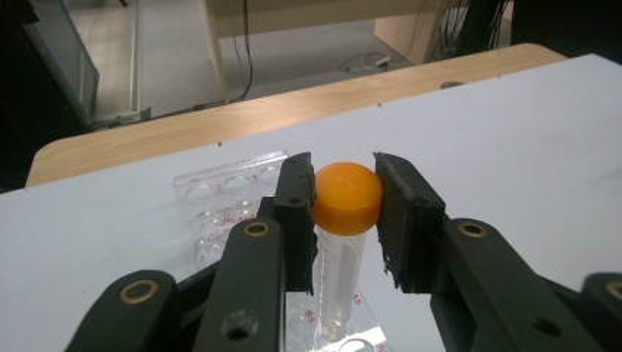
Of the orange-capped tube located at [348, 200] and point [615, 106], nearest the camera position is the orange-capped tube located at [348, 200].
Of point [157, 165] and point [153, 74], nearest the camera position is point [157, 165].
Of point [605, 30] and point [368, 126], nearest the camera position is point [368, 126].
